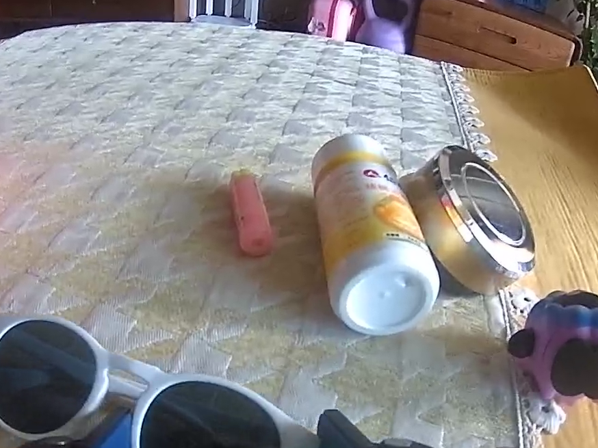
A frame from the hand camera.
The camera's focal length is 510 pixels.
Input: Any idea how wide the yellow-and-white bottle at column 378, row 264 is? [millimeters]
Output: 42 mm
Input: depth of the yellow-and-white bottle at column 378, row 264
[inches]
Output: 7.2 in
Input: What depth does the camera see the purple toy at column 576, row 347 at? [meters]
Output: 0.159 m
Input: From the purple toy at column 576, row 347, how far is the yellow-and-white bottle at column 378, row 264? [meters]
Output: 0.085 m
